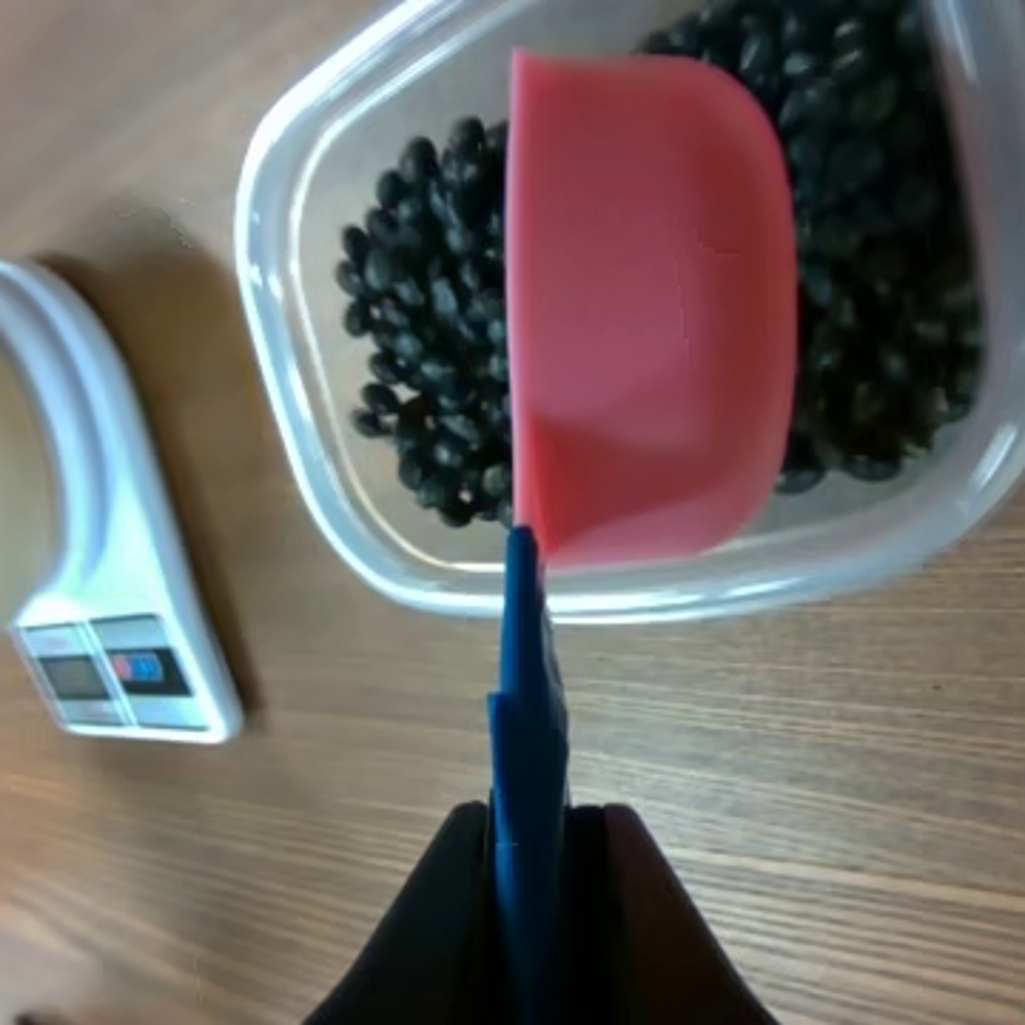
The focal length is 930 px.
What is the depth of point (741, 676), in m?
0.25
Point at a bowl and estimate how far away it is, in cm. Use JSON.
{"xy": [832, 539], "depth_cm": 15.0}
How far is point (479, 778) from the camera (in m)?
0.32
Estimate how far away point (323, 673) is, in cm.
35.8
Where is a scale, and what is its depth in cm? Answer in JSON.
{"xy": [112, 627], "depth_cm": 40.0}
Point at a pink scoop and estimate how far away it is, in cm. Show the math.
Pixel: (650, 189)
Edge pixels: (508, 308), (795, 308)
Apparent size = 795 - 508 = 287 px
Actual size: about 4.1 cm
Distance from the camera = focal length * actual size / apparent size = 930 * 4.1 / 287 = 13.3 cm
